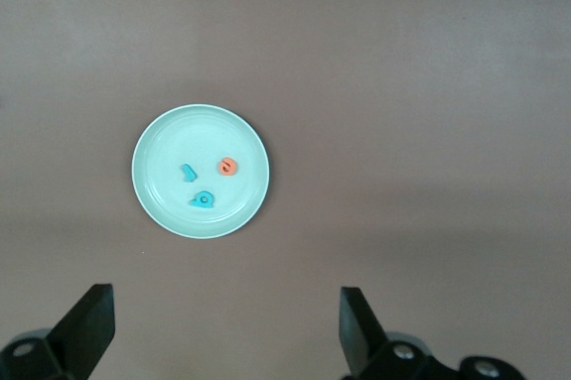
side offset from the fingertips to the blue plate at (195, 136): left: 7.5 cm
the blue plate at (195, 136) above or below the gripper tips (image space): above
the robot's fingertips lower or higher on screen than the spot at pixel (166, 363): higher
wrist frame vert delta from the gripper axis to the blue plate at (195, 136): up: 4.0 cm
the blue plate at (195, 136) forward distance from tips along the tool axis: 41.2 cm
